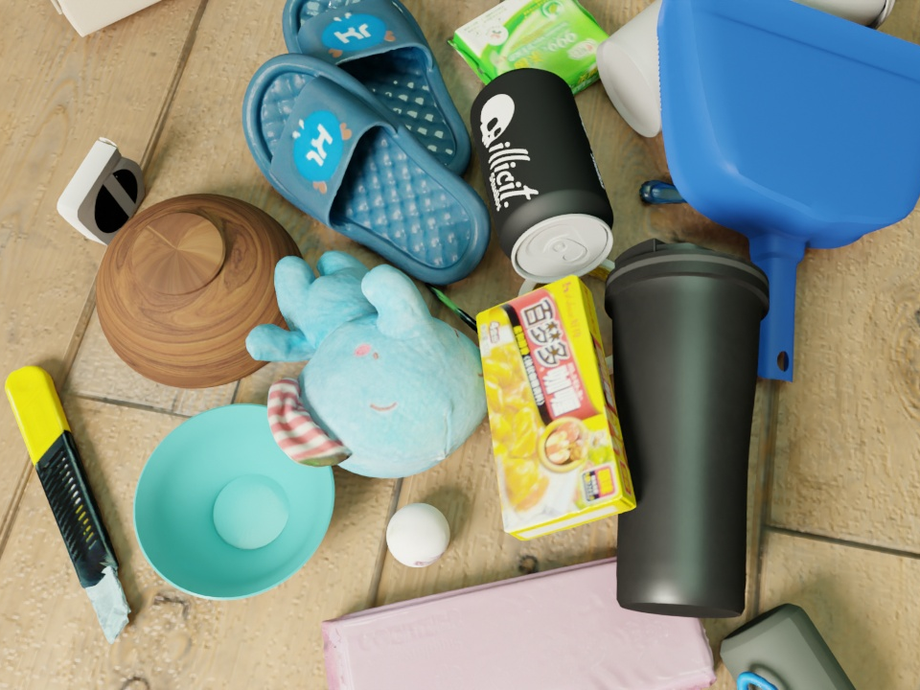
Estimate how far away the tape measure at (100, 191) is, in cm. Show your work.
Opposite edges: (128, 157), (79, 232)
Physical size across the view ~ 6.4 cm
Apparent size = sqrt((128 - 79)**2 + (232 - 157)**2) = 90 px
Focal length ~ 880 px
Depth = focal length * physical size / apparent size = 880 * 6.4 / 90 = 62.6 cm
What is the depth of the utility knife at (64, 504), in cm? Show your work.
Opposite edges: (22, 366), (120, 633)
Physical size across the view ~ 18.5 cm
Apparent size = sqrt((120 - 22)**2 + (633 - 366)**2) = 284 px
Depth = focal length * physical size / apparent size = 880 * 18.5 / 284 = 57.3 cm
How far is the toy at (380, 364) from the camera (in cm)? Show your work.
Opposite edges: (248, 352), (479, 353)
Physical size across the view ~ 15.0 cm
Apparent size = sqrt((479 - 248)**2 + (353 - 352)**2) = 231 px
Depth = focal length * physical size / apparent size = 880 * 15.0 / 231 = 57.1 cm
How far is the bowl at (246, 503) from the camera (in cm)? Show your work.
Opposite edges: (133, 503), (334, 503)
Physical size across the view ~ 12.8 cm
Apparent size = 334 - 133 = 201 px
Depth = focal length * physical size / apparent size = 880 * 12.8 / 201 = 56.0 cm
